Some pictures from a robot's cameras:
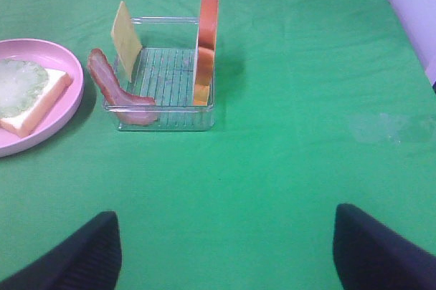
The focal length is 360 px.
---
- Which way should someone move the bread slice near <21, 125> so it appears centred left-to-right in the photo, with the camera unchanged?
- Right.
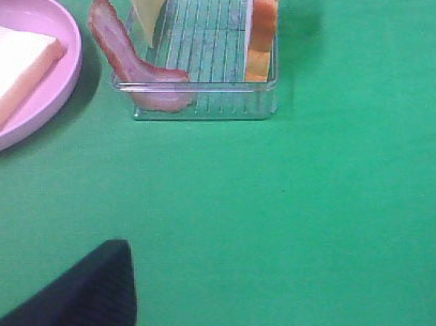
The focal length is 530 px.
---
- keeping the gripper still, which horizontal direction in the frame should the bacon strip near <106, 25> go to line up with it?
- Right.
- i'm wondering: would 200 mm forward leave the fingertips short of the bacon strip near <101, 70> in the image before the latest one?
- Yes.
